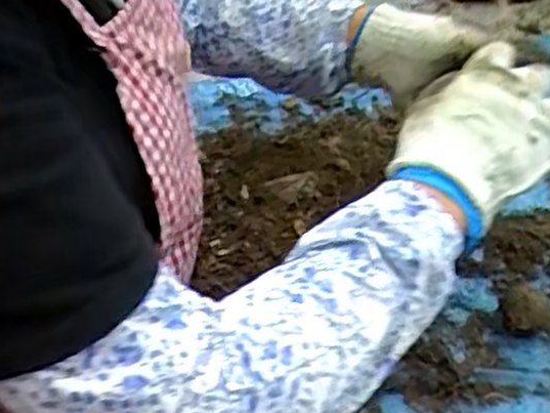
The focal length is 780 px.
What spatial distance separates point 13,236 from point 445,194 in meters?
0.26

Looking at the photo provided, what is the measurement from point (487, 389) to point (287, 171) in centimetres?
24.8

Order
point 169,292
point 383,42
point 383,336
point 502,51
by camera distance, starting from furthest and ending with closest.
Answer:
point 383,42, point 502,51, point 383,336, point 169,292

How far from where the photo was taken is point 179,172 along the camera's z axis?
1.559 feet

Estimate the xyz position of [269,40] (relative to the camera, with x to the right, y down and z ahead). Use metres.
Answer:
(-0.004, -0.140, 0.653)

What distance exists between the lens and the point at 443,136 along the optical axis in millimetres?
492

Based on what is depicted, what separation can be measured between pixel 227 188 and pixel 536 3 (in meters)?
0.51

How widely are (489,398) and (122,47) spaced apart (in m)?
0.35

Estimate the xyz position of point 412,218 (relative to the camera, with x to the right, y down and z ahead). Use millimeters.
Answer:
(78, 7, 447)

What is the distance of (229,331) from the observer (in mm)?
376

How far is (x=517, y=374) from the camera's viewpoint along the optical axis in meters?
0.58

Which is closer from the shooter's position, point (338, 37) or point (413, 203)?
point (413, 203)

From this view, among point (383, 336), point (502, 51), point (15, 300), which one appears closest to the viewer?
point (15, 300)

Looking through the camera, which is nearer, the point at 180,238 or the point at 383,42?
the point at 180,238

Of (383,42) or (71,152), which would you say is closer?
(71,152)

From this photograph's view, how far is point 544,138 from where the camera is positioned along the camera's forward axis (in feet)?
1.65

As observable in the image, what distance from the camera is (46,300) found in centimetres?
31.8

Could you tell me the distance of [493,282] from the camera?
2.136 ft

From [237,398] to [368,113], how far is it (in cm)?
52.7

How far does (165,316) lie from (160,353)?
0.063ft

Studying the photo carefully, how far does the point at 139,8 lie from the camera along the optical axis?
17.94 inches

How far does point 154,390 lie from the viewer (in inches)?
13.35

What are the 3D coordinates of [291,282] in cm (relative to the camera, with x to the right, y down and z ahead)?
(0.9, 4.1, 41.9)
